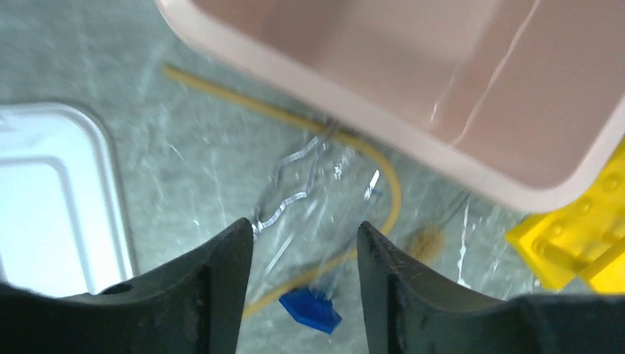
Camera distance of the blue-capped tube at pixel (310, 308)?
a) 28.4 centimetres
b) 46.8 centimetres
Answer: a) 28.4 centimetres
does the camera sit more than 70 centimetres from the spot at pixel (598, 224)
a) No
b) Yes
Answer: a) No
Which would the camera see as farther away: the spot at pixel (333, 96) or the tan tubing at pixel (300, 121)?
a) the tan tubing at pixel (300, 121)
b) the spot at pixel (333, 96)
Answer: a) the tan tubing at pixel (300, 121)
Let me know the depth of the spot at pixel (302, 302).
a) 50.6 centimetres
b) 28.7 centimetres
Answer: b) 28.7 centimetres
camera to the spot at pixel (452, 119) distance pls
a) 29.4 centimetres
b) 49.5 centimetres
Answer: a) 29.4 centimetres
